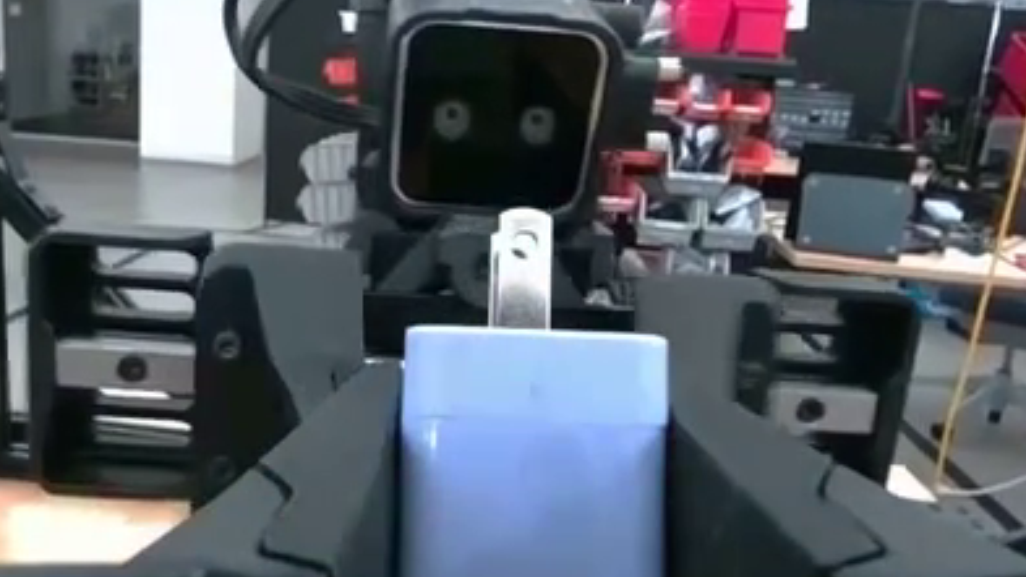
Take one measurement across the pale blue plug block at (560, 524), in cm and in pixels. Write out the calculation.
True size ≈ 2.7 cm
Endpoints: (399, 521), (660, 526)
Apparent size = √((660 − 399)² + (526 − 521)²) = 261 px
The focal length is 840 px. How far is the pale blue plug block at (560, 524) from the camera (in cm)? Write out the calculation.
Distance = focal length × true size ÷ apparent size = 840 × 2.7 ÷ 261 = 8.7 cm
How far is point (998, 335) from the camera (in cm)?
257.6
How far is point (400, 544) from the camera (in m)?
0.09
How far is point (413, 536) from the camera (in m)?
0.09
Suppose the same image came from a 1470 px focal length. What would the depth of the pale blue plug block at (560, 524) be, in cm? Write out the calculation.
Distance = focal length × true size ÷ apparent size = 1470 × 2.7 ÷ 261 = 15.2 cm
